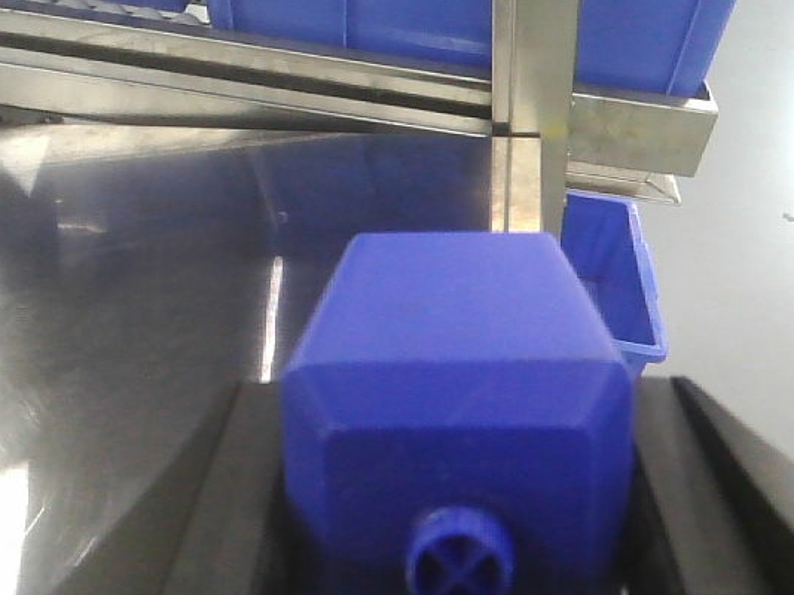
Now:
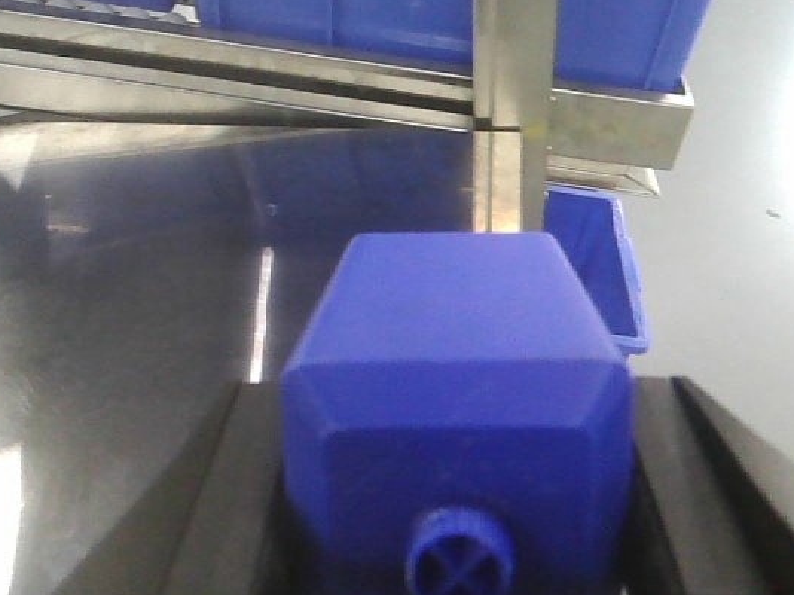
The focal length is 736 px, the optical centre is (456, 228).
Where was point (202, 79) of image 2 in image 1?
[215, 82]
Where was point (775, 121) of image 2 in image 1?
[791, 124]
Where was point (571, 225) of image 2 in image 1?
[587, 230]
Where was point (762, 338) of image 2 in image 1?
[778, 345]
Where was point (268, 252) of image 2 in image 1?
[279, 261]
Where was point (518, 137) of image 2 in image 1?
[537, 143]
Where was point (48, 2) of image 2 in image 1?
[59, 1]
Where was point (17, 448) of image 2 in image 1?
[24, 465]
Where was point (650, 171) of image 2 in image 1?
[672, 178]
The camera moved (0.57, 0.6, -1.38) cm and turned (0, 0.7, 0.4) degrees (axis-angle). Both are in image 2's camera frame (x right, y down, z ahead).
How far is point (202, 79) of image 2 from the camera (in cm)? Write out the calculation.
In image 1: (215, 82)
Lens distortion: small
Corrected for the turn = (215, 82) rotated by (0, -0.7, -0.4) degrees = (204, 83)
Shift in y = 83 - 79 = 4 px, too small to triangulate
Depth by eye ≈ 65.0 cm
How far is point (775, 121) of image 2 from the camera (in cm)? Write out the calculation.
In image 1: (791, 124)
Lens distortion: small
Corrected for the turn = (791, 124) rotated by (0, -0.7, -0.4) degrees = (779, 122)
Shift in x = 779 - 775 = 4 px, too small to triangulate
Depth by eye ≈ 236.4 cm
